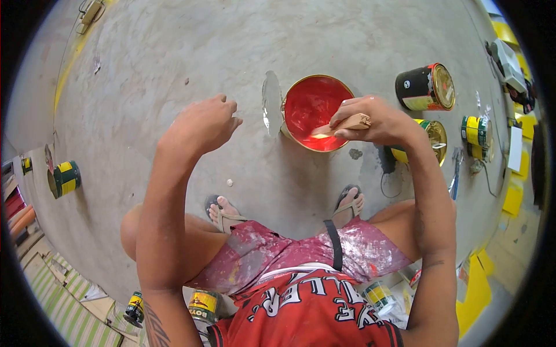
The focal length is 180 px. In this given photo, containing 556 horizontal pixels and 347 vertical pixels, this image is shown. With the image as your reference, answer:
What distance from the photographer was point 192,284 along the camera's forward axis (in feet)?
0.877

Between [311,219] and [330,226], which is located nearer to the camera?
[330,226]

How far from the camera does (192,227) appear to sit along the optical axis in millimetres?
304

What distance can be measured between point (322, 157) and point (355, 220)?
22.6cm

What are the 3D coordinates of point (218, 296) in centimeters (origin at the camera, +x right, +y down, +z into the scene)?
(-28.1, 64.9, 67.1)

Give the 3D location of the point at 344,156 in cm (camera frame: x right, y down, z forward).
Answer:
(23.1, -3.2, 56.5)

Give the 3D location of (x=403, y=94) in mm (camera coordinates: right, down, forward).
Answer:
(471, -262, 486)

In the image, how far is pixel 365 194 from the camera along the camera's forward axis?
2.000 feet

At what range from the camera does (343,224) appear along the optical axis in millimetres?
562

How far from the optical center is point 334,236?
0.408m

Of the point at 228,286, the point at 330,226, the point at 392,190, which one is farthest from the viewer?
the point at 392,190

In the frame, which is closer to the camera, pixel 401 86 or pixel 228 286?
pixel 228 286

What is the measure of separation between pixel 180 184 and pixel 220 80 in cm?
41.7

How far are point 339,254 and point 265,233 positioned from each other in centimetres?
20.4

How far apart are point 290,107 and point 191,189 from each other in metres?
0.406

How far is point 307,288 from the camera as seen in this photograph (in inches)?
8.98

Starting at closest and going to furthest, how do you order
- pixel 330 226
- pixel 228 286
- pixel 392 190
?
pixel 228 286, pixel 330 226, pixel 392 190

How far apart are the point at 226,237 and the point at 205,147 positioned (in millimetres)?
225

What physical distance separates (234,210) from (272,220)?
0.138 meters

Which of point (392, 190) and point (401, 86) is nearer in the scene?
point (401, 86)

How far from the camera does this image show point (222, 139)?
241 mm

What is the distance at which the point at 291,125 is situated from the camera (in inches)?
17.75

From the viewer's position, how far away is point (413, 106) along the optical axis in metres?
0.482
